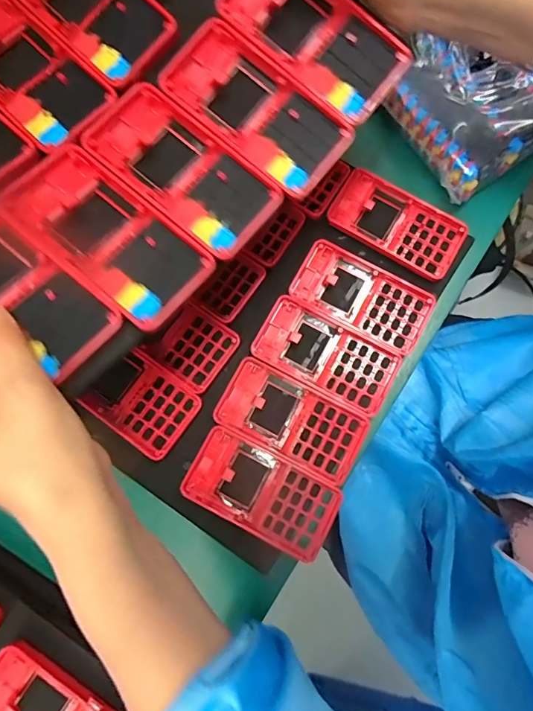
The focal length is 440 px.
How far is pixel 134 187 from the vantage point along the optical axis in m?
0.281

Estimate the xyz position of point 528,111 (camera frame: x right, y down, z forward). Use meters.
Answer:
(0.243, -0.226, 0.362)

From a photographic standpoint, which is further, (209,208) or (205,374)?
(205,374)

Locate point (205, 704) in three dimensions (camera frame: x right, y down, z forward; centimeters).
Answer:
(-2.7, 16.7, 23.1)

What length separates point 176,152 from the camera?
296 mm

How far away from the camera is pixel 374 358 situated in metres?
0.380

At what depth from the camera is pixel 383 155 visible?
416 millimetres

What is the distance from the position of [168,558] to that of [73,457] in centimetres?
9.1

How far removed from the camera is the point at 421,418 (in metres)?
0.437

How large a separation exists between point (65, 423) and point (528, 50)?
1.225 ft

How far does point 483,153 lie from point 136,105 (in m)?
0.294

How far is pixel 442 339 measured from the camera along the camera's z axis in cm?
48.7

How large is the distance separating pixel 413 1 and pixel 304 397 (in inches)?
11.71

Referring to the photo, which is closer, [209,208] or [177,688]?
[177,688]

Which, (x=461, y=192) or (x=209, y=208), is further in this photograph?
(x=461, y=192)

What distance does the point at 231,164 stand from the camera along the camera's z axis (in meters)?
0.286

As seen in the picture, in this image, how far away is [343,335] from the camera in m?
0.386

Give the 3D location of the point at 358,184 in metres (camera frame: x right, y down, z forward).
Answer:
(0.089, -0.165, 0.399)

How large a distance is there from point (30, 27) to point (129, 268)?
0.656ft

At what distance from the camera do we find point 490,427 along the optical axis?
349 mm

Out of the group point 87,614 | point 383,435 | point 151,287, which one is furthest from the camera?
point 383,435

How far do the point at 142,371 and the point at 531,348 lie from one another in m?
0.388

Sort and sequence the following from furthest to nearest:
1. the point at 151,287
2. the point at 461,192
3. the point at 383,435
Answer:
the point at 383,435, the point at 461,192, the point at 151,287
